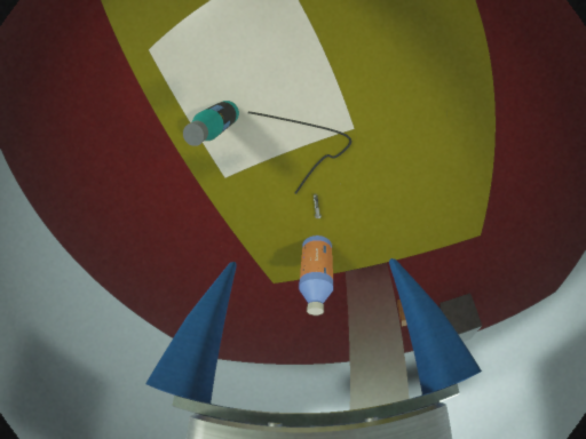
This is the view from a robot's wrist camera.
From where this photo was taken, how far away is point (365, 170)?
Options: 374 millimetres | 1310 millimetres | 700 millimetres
374 millimetres
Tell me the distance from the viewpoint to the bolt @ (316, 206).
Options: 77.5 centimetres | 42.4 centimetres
42.4 centimetres
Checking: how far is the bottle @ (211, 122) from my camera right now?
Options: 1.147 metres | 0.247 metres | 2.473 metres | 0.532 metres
0.247 metres
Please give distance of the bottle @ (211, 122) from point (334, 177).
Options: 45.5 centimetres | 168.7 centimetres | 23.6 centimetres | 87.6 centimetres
23.6 centimetres
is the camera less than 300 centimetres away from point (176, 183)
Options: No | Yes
Yes
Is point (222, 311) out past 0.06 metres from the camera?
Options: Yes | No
Yes
